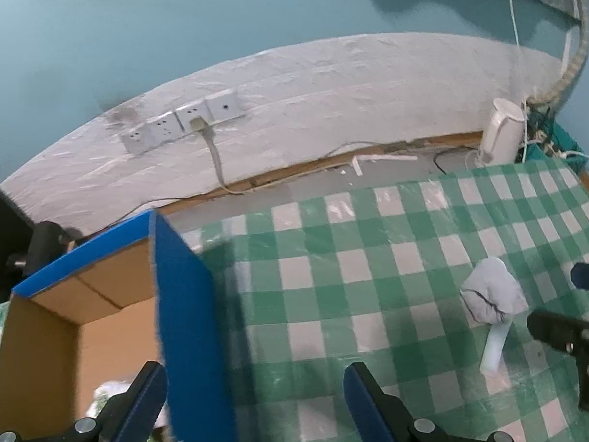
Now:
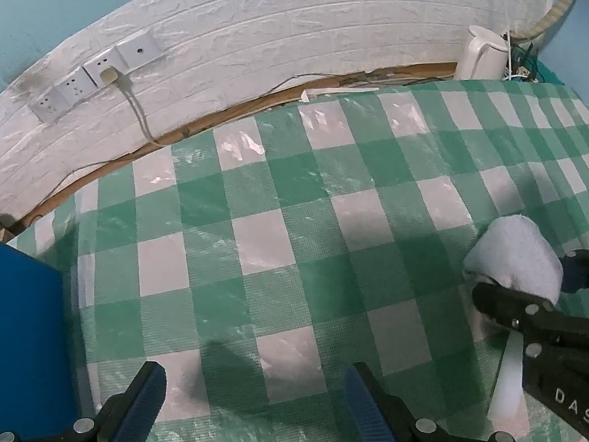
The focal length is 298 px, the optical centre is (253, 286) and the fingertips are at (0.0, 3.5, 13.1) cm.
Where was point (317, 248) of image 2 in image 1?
[383, 272]
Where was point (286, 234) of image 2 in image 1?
[367, 263]
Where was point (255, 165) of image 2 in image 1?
[349, 222]
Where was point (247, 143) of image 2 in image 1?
[344, 208]
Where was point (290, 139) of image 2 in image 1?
[368, 208]
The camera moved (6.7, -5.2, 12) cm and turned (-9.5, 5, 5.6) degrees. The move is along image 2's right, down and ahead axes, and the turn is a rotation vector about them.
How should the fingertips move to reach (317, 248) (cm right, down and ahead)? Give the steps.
Match in image 1: (383, 272)
Lens distortion: too large to triangulate
Depth by eye ≈ 16.3 cm
Right of the camera = (x - centre x) * depth / focal length = (317 - 253) * 16.3 / 298 = 3.5 cm
Down from the camera = (y - centre y) * depth / focal length = (248 - 286) * 16.3 / 298 = -2.1 cm
Offset = (right, down, depth) - fingertips = (3.5, -2.1, 16.3) - (0.0, 3.5, 13.1) = (3.5, -5.6, 3.2) cm
Would closing now pinch that exact spot? no
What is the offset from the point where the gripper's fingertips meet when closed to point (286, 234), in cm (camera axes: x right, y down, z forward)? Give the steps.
Match in image 1: (367, 263)
Lens distortion: too large to triangulate
Depth by eye ≈ 16.7 cm
Right of the camera = (x - centre x) * depth / focal length = (286 - 253) * 16.7 / 298 = 1.8 cm
Down from the camera = (y - centre y) * depth / focal length = (234 - 286) * 16.7 / 298 = -2.9 cm
Offset = (right, down, depth) - fingertips = (1.8, -2.9, 16.7) - (0.0, 3.5, 13.1) = (1.8, -6.4, 3.6) cm
Would closing now pinch that exact spot? no
